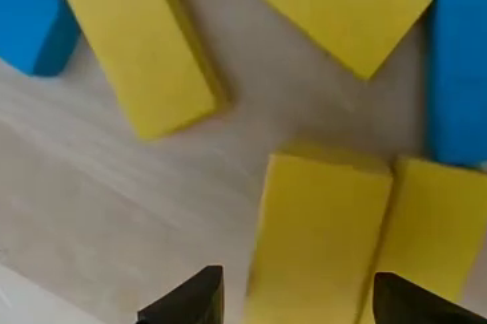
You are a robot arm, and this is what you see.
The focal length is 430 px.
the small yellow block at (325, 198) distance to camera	0.10 metres
